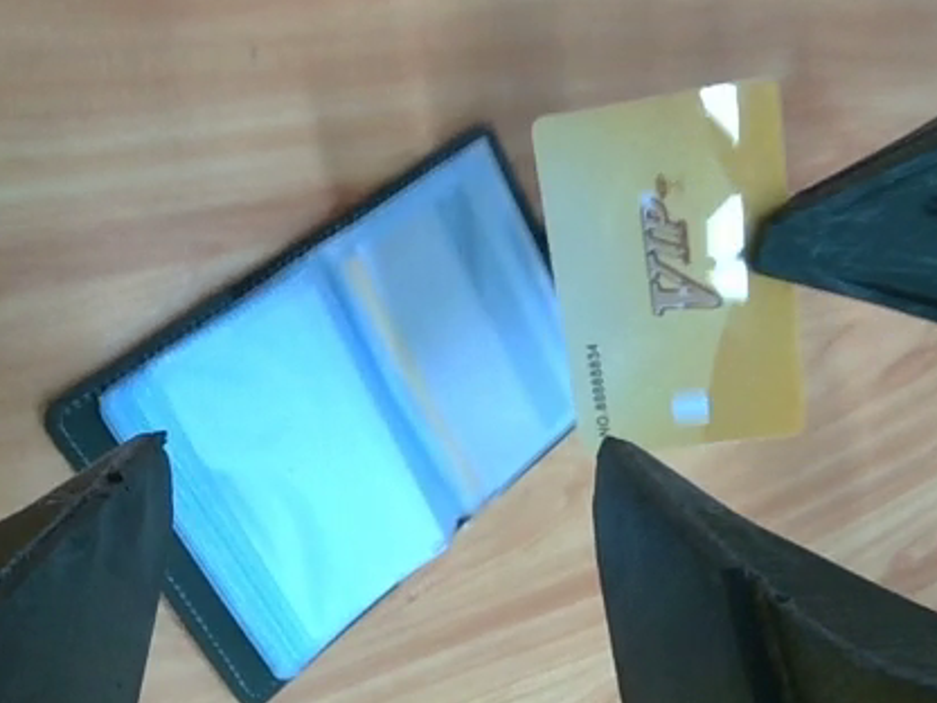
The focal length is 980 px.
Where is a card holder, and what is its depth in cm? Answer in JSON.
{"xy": [453, 345], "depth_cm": 29.5}
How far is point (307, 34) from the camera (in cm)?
27.3
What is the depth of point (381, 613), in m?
0.297
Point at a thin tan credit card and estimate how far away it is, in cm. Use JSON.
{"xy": [661, 170], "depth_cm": 21.2}
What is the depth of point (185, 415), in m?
0.253
